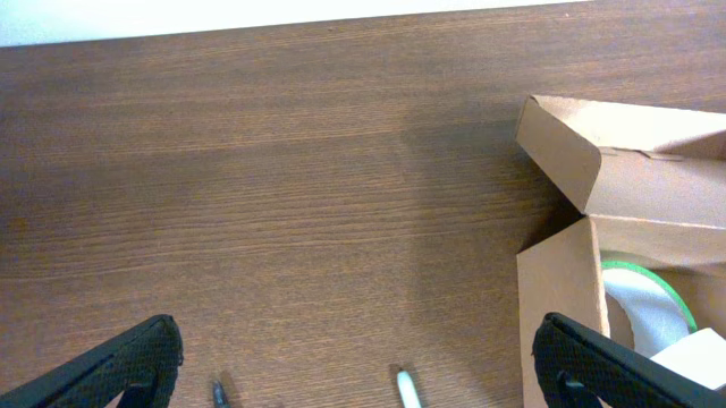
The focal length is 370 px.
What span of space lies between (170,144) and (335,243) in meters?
0.18

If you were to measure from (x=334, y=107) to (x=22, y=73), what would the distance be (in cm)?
31.9

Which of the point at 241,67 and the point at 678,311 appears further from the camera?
the point at 241,67

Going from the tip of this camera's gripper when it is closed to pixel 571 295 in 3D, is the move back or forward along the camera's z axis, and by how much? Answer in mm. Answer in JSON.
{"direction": "forward", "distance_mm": 125}

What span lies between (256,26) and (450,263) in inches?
12.58

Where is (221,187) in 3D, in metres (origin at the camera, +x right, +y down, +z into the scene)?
(-0.127, -0.015, 0.327)

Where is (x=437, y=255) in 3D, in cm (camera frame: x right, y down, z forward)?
(6.1, 4.2, 30.7)

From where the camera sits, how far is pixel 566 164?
237 millimetres

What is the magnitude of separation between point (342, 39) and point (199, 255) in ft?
0.86

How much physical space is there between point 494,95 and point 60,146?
1.369 feet

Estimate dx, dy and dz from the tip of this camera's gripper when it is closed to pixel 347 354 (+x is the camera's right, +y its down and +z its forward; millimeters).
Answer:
(-11, 79, 183)

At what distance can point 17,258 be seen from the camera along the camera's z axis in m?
0.30

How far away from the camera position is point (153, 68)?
374 mm

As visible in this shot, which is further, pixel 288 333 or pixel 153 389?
pixel 288 333

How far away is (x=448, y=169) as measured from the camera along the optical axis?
33.7cm

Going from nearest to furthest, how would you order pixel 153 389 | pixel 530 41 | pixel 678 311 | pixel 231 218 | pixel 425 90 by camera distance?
pixel 153 389
pixel 678 311
pixel 231 218
pixel 425 90
pixel 530 41

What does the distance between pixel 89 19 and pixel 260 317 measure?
345mm

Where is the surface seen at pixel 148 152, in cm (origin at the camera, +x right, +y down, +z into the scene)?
(-20.0, -4.9, 33.9)

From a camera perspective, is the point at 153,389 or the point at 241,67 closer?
the point at 153,389

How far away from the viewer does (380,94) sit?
1.201 ft

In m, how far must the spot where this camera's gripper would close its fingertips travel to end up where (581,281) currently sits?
0.17

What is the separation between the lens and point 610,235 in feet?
0.79

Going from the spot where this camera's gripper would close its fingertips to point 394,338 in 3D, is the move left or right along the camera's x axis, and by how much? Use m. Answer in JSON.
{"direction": "right", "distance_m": 0.024}

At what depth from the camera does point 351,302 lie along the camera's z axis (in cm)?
29.2

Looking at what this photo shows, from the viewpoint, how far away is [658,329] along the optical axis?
0.851ft

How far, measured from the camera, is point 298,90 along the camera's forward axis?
367 mm

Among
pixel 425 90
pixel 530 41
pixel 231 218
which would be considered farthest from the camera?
pixel 530 41
